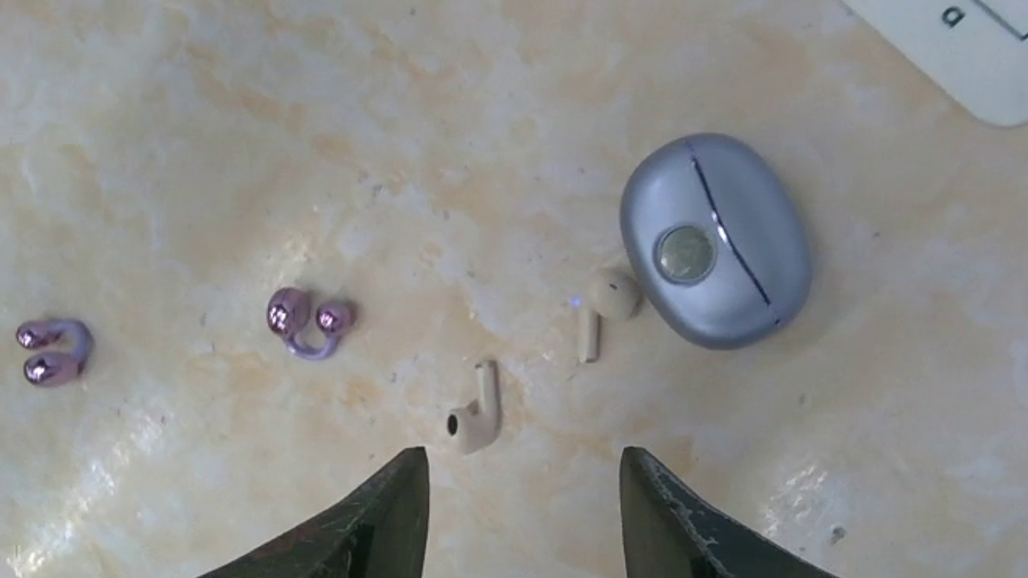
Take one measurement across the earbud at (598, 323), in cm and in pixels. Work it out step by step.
True span ≈ 3.2 cm
Edges: (580, 361), (624, 273)
Span in the image = √((624 − 580)² + (361 − 273)²) = 98 px
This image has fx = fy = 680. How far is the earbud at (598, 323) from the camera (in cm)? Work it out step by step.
Depth = focal length × true span / span in the image = 680 × 3.2 / 98 = 22.2 cm
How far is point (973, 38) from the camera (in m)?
0.191
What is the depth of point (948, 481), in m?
0.204
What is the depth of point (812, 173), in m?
0.206
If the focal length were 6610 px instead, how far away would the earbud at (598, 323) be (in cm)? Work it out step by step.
Depth = focal length × true span / span in the image = 6610 × 3.2 / 98 = 215.8 cm
